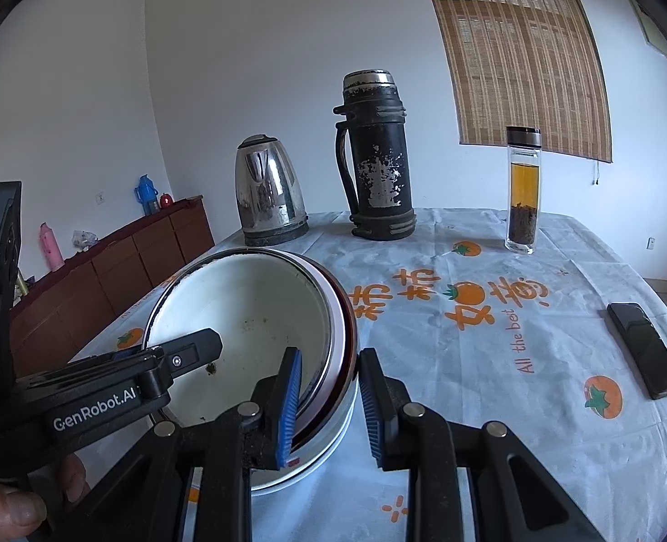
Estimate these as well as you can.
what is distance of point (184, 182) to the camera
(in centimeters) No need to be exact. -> 228 centimeters
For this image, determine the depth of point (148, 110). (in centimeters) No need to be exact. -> 194 centimeters
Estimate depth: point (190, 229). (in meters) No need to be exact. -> 2.20 meters
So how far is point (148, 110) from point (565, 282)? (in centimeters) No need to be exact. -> 314 centimeters
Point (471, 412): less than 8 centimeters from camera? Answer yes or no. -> no
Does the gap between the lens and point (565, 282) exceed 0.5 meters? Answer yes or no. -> no
